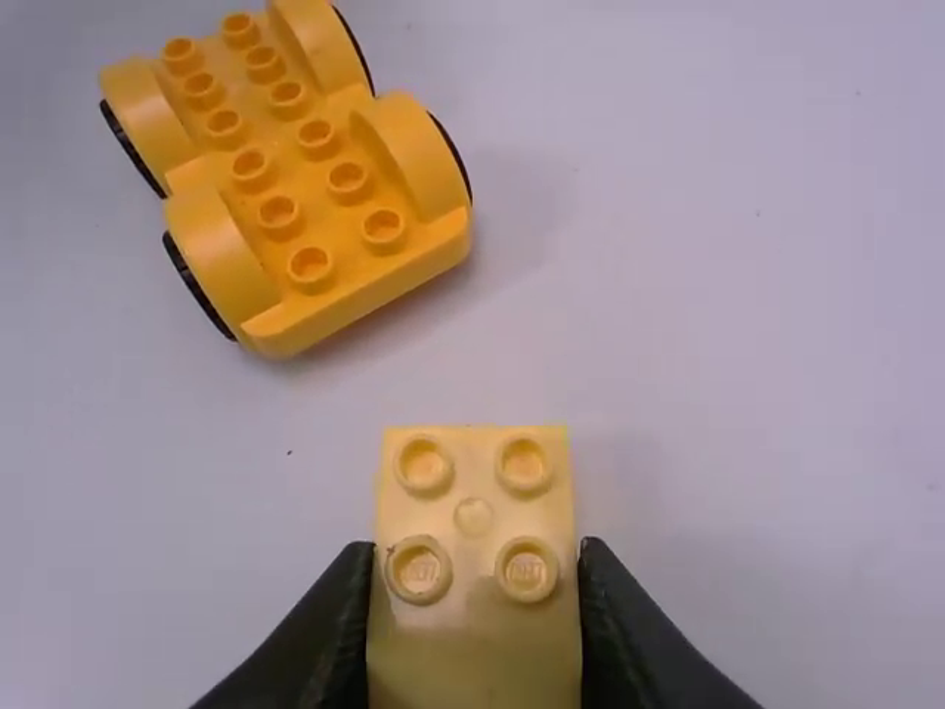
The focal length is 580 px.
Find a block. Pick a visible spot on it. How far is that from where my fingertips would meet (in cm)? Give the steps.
Where the fingertips would meet: at (478, 573), depth ≈ 9.5 cm
Block: at (474, 627), depth ≈ 8.2 cm
Ahead = object depth - fingertip depth = 8.2 - 9.5 = -1.3 cm
Right of the fingertips ≈ -0.1 cm
Down from the fingertips ≈ 0.3 cm
Distance = √(ahead² + right² + down²) = √((-1.3)² + (-0.1)² + 0.3²) = 1.3 cm
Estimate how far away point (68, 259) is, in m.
0.147
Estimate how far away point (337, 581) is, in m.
0.078
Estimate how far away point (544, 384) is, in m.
0.122
